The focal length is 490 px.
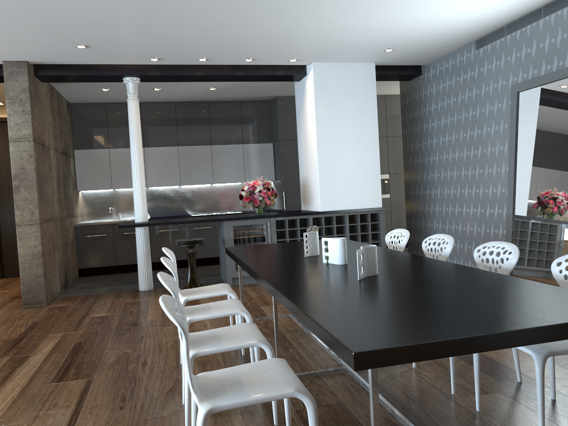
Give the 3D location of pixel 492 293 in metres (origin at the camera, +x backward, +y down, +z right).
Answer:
(-2.21, 0.36, 0.94)

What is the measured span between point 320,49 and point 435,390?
177 inches

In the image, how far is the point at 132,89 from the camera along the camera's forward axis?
665cm

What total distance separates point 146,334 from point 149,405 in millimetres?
1652

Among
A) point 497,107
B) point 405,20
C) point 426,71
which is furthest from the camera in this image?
point 426,71

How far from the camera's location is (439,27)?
5572 mm

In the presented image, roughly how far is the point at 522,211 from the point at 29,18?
535 centimetres

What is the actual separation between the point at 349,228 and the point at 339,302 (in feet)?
17.1

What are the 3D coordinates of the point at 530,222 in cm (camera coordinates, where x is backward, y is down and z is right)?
(-524, 10, 262)

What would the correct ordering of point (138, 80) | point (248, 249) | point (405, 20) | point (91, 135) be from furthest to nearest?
point (91, 135) → point (138, 80) → point (405, 20) → point (248, 249)

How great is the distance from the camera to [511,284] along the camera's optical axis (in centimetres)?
237

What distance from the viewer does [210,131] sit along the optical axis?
9.13 meters

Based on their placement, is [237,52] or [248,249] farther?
[237,52]

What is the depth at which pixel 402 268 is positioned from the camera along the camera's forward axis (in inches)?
118

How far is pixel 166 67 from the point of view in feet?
21.7

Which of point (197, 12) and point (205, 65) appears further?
point (205, 65)

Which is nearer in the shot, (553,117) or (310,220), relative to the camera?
(553,117)

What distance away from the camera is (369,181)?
703 cm

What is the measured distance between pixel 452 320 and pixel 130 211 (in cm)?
819

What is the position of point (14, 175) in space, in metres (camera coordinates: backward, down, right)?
(-5.95, -0.45, -3.26)

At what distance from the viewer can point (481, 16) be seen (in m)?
5.30

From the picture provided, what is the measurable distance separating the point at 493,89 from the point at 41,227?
227 inches

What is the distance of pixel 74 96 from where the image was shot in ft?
26.4
